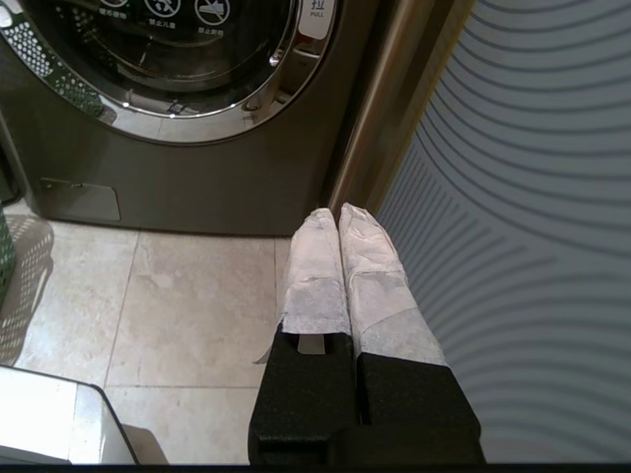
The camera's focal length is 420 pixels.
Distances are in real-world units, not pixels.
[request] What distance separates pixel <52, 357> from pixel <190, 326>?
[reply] 27 centimetres.
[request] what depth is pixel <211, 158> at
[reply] 88 centimetres.
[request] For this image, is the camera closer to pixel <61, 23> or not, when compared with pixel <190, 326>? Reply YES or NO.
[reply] YES.
